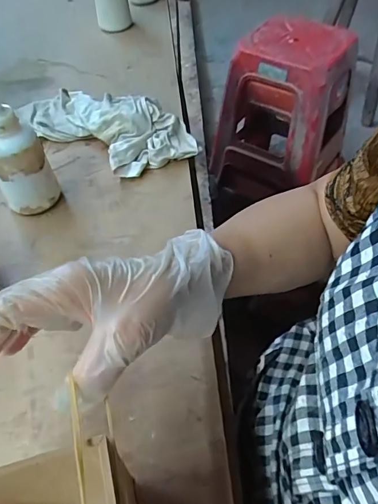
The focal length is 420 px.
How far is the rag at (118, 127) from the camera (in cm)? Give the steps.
Endpoints: (15, 109), (197, 153)
Actual span ≈ 24.4 cm
Span in pixels = √((197 - 15)² + (153 - 109)²) = 187 px
Depth = focal length × actual span / span in pixels = 420 × 24.4 / 187 = 54.8 cm
